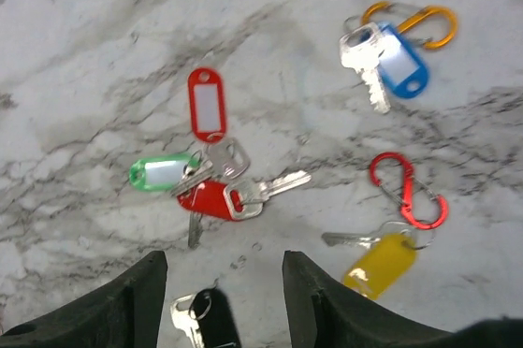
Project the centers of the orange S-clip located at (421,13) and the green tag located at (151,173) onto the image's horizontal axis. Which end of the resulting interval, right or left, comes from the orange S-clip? right
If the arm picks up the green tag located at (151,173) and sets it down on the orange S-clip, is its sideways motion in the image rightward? yes
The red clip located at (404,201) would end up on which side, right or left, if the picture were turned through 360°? right
